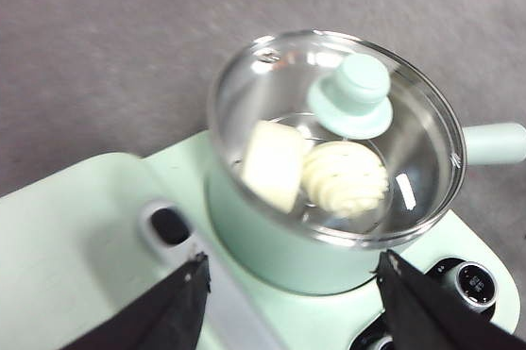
Question: Would the robot find the swirled ridged bun at (x=345, y=177) narrow enough for its fingers, which open to 100 mm? (yes/no)
Answer: yes

Question: Should the swirled ridged bun at (x=345, y=177) go left or right if it is to be horizontally centred in this photo?
Answer: left

Question: So if the smooth oblong bun at (x=271, y=163) were to go to where the swirled ridged bun at (x=345, y=177) is, what's that move in the camera's left/right, up/down and forward/back?
Answer: right: 46 mm / down: 9 mm / forward: 9 mm

